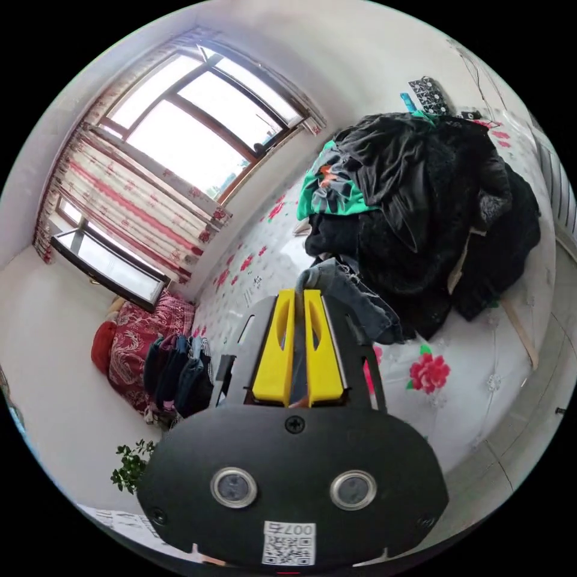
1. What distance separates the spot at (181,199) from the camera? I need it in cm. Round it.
124
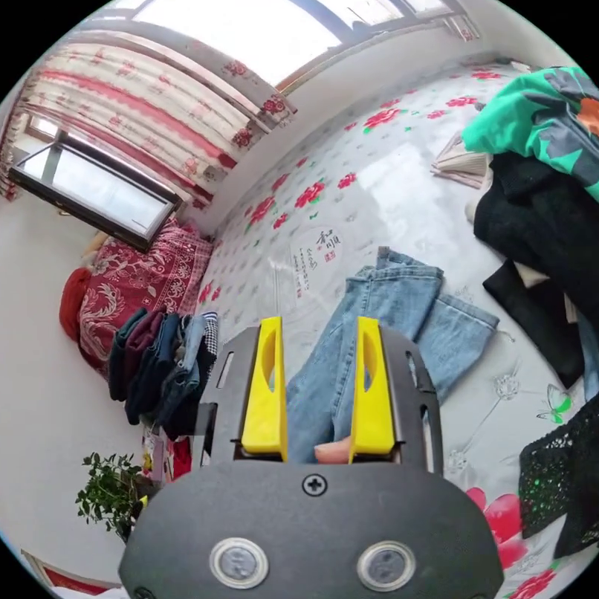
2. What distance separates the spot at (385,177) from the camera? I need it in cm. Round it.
51
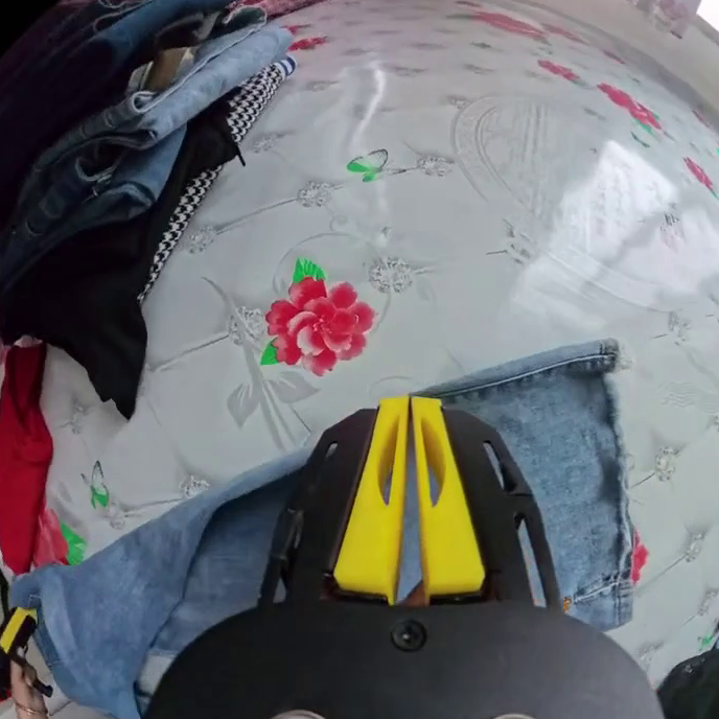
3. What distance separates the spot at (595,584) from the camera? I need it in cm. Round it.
14
